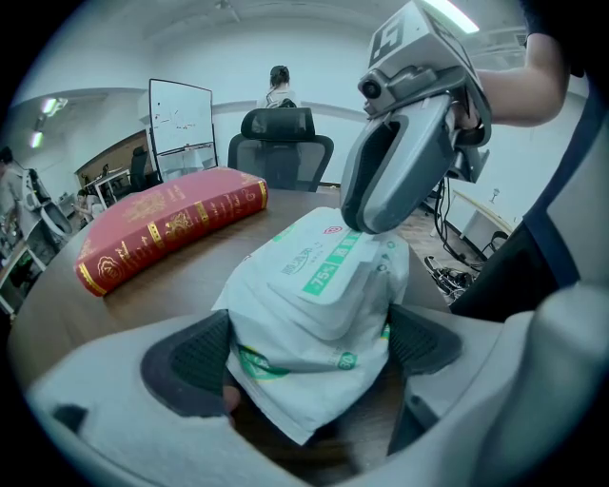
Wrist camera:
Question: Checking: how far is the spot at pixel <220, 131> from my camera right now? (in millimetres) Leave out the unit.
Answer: 1991

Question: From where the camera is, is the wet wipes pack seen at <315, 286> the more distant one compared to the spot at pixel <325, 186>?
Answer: No.

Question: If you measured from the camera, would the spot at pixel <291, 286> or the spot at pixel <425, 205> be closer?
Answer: spot at pixel <291, 286>

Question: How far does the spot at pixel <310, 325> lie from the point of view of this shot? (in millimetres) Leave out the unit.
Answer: 70

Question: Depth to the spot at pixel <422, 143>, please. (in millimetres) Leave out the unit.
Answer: 62

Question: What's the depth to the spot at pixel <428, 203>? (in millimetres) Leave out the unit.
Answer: 2435

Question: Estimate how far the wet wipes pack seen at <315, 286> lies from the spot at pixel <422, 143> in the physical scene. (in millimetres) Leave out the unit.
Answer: 109

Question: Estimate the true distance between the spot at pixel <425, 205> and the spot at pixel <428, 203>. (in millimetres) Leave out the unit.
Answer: 89

